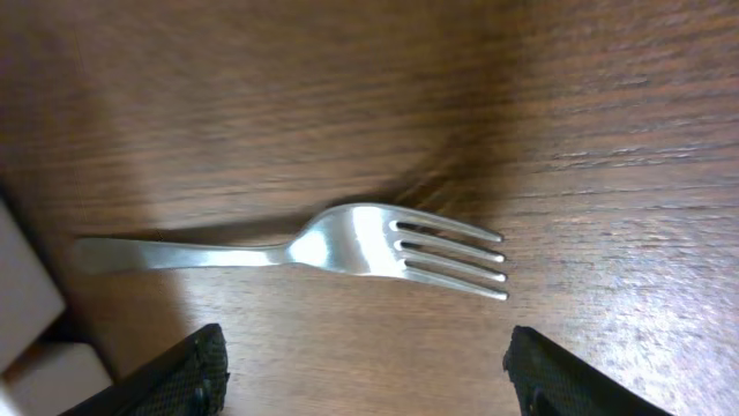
Of the shiny handle seen at [104, 254] and the fork seen at [365, 238], how many sit further left in the photo than the fork seen at [365, 238]: one or none?
1: one 2: none

1

To put the shiny handle seen at [104, 254] on the opposite side of the fork seen at [365, 238] in the camera's view, should it be moved left or right?
1: right 2: left

1

